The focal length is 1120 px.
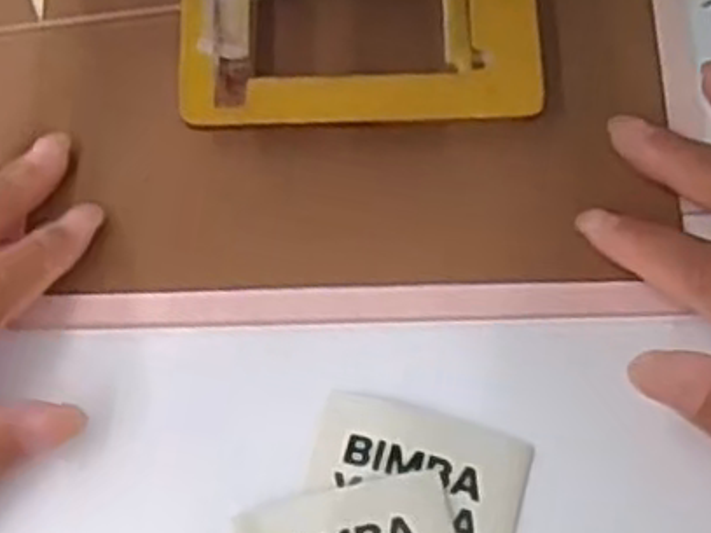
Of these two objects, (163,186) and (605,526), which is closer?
(605,526)

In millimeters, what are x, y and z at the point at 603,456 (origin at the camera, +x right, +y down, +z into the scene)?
(67, 52, 303)

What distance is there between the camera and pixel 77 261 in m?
0.32

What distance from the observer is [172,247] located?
1.080ft

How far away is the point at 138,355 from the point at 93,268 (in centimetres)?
3.0

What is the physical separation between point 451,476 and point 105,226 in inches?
4.86

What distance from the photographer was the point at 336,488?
0.29 metres

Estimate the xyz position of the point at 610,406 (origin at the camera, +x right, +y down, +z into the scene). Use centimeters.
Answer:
(7.0, 3.9, 30.9)

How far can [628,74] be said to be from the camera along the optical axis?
35.5cm

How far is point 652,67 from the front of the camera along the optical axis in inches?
14.01

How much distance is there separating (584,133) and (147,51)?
0.14 metres

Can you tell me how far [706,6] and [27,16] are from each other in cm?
21.7

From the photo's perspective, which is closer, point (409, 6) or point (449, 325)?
point (449, 325)

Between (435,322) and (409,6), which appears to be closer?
(435,322)

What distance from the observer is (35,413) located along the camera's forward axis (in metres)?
0.29

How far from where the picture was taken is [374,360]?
0.31m

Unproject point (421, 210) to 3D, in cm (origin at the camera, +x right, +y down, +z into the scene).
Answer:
(2.0, -1.6, 33.5)

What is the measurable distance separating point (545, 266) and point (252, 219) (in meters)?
0.09

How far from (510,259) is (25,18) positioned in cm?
17.3

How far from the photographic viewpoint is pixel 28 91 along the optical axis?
0.35 metres

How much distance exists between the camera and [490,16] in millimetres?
341
